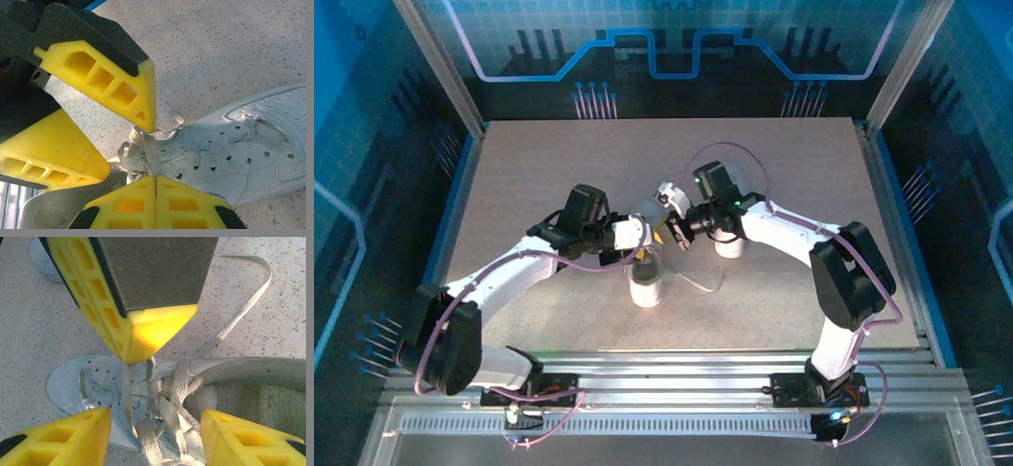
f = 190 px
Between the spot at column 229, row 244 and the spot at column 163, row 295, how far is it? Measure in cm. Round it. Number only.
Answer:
23
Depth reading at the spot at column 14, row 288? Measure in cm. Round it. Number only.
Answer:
38
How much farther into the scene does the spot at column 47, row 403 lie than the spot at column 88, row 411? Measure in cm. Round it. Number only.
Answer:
18
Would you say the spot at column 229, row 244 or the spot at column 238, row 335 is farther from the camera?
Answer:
spot at column 229, row 244
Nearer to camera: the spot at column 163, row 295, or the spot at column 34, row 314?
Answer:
spot at column 163, row 295
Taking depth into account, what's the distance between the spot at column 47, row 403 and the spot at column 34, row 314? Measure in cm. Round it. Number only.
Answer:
17
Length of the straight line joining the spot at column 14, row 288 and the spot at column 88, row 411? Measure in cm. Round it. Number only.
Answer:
42
